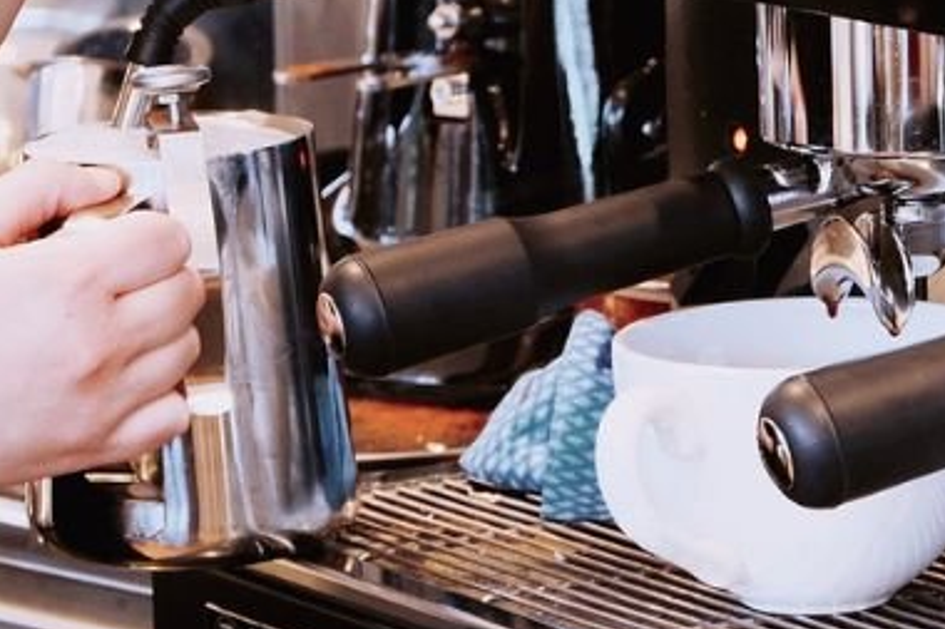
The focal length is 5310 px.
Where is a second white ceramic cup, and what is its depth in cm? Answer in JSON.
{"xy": [719, 463], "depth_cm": 160.2}
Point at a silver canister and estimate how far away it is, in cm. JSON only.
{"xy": [247, 344], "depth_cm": 167.4}
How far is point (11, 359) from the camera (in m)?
1.567
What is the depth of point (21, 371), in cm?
156.8
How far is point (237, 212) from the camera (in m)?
1.659
